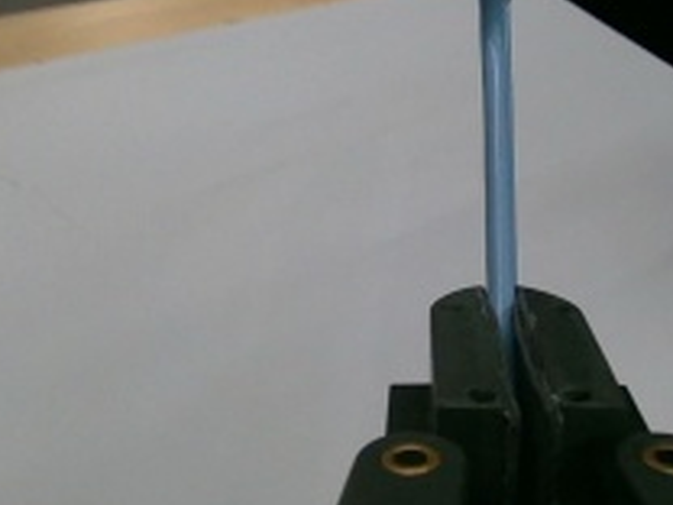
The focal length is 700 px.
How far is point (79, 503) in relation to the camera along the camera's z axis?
0.246m

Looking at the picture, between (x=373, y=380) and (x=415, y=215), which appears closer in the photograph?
(x=373, y=380)

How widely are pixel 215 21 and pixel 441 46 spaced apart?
163 millimetres

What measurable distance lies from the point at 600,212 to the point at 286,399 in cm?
21.4

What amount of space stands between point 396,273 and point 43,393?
15.7 centimetres

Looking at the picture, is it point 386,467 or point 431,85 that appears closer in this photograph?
point 386,467

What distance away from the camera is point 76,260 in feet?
1.074

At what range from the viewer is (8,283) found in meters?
0.315

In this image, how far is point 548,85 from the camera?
0.478m

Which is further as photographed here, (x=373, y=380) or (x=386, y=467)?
(x=373, y=380)

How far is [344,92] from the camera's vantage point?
0.445 meters

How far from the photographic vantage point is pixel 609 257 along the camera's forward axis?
14.06 inches

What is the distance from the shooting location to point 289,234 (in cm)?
35.0

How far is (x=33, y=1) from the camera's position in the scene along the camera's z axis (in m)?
1.659

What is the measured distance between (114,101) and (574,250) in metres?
0.266

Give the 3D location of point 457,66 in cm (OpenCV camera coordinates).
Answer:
(8.4, -12.7, 48.3)

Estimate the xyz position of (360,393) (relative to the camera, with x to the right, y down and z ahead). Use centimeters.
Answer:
(1.0, 5.8, 28.5)
